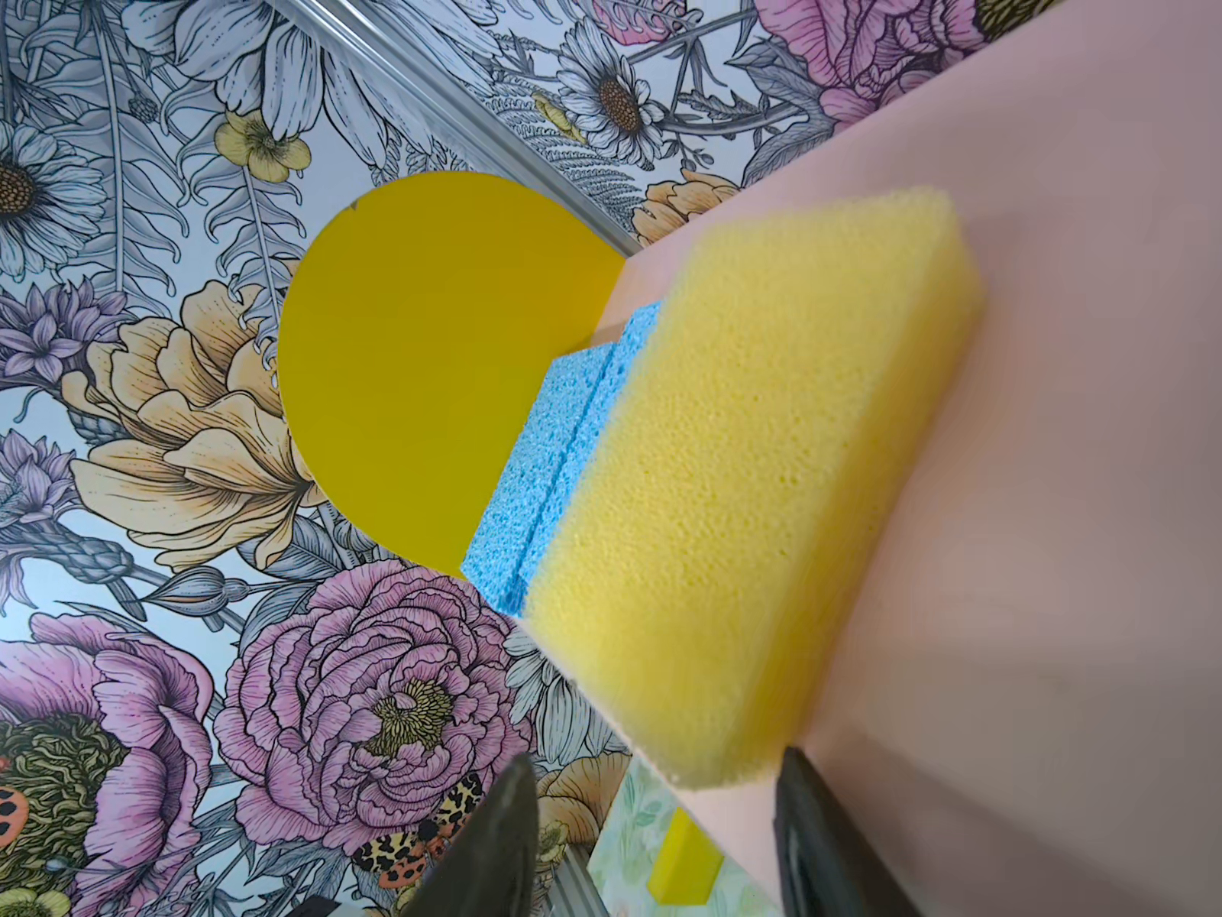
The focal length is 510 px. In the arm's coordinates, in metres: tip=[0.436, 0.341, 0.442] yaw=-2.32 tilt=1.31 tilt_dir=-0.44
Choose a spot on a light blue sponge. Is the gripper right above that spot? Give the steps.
Light blue sponge: at (586, 377)
Spot straight below the gripper: (663, 782)
Error right in the picture ~ -0.055 m
Error up in the picture ~ 0.168 m
Picture right, in the arm's axes = (cos(yaw), sin(yaw)) = (cos(-2.32), sin(-2.32)) = (-0.681, -0.732)
Picture up, in the arm's axes = (-sin(yaw), cos(yaw)) = (0.732, -0.681)
Move = error right * picture right + error up * picture up = -0.055 * (-0.681, -0.732) + 0.168 * (0.732, -0.681) = (0.160, -0.074) m
New position = tip + move = (0.436, 0.341) + (0.160, -0.074) = (0.596, 0.267) m
Distance to move = sqrt(0.160**2 + (-0.074)**2) = 0.176 m
Lined up (within 0.02 m)? 0.176 >= 0.02, so no
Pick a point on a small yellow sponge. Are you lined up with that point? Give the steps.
Small yellow sponge: at (693, 590)
Spot straight below the gripper: (663, 782)
Error right in the picture ~ 0.015 m
Error up in the picture ~ 0.029 m
Picture right, in the arm's axes = (cos(yaw), sin(yaw)) = (cos(-2.32), sin(-2.32)) = (-0.681, -0.732)
Picture up, in the arm's axes = (-sin(yaw), cos(yaw)) = (0.732, -0.681)
Move = error right * picture right + error up * picture up = 0.015 * (-0.681, -0.732) + 0.029 * (0.732, -0.681) = (0.011, -0.031) m
New position = tip + move = (0.436, 0.341) + (0.011, -0.031) = (0.447, 0.310) m
Distance to move = sqrt(0.011**2 + (-0.031)**2) = 0.033 m
Lined up (within 0.02 m)? 0.033 >= 0.02, so no
